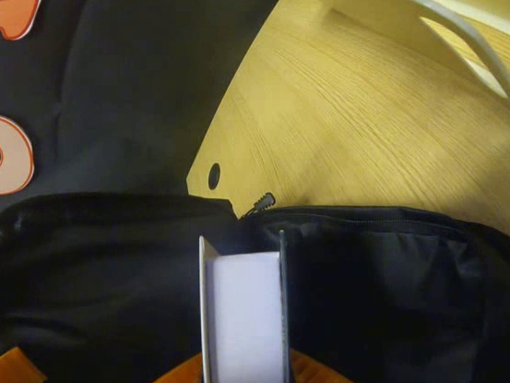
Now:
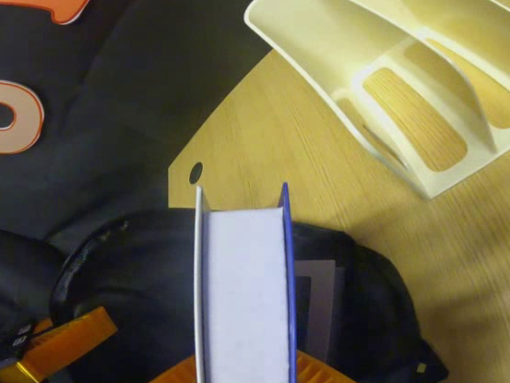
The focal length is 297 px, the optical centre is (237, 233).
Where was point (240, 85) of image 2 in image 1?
[242, 67]
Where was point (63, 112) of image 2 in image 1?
[51, 135]
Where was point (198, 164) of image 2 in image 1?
[215, 166]
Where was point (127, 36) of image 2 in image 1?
[95, 35]
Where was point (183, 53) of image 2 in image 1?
[164, 41]
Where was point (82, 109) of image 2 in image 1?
[70, 128]
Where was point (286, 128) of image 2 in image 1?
[309, 97]
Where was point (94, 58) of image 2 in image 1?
[66, 68]
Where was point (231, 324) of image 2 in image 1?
moved
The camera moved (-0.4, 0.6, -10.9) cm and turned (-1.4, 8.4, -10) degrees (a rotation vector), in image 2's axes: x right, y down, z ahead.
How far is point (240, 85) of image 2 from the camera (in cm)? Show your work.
In image 1: (242, 67)
Lens distortion: too large to triangulate
Depth ≈ 57.9 cm
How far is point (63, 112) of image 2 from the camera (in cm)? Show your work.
In image 1: (51, 135)
Lens distortion: too large to triangulate
Depth ≈ 51.1 cm
